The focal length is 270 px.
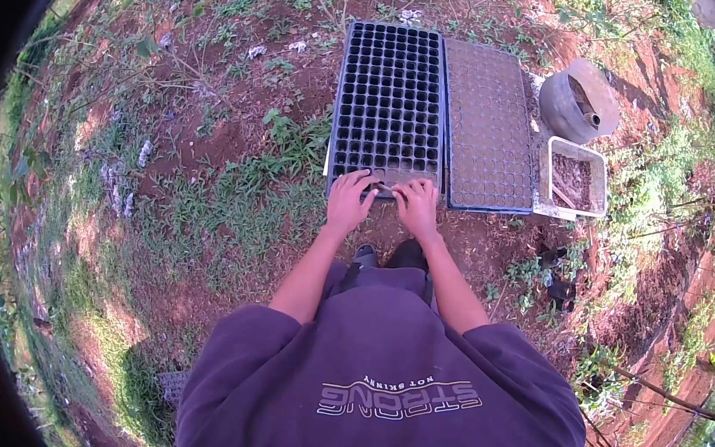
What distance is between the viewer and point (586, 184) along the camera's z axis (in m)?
0.67

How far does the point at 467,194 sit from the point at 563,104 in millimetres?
409

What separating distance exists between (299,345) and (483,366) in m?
0.21

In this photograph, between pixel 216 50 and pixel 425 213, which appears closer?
pixel 425 213

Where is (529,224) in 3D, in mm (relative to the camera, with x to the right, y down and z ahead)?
(1003, 13, 1329)

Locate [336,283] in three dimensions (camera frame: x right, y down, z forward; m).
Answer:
(-0.042, 0.116, 0.508)

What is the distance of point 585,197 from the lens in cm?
66.6

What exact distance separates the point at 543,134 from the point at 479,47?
13.87 inches

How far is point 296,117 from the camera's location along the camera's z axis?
1.39 metres

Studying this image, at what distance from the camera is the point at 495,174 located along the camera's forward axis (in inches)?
24.87

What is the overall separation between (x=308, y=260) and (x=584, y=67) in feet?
3.07

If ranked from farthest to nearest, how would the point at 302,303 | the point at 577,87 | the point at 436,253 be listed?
the point at 577,87 → the point at 436,253 → the point at 302,303

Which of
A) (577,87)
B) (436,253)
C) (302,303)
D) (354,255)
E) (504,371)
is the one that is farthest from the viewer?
(354,255)

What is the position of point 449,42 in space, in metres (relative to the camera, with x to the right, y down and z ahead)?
(0.262, -0.549, 0.635)

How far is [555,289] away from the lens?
1.27 m

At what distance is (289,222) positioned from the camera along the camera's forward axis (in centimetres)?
142.0

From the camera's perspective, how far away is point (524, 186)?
632mm

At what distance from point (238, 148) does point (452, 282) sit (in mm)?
1391

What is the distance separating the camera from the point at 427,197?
537 millimetres

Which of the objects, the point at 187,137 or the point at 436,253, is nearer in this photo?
the point at 436,253

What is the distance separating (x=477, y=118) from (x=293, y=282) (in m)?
0.61

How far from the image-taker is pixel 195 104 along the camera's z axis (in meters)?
1.51

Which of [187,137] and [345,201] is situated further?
[187,137]
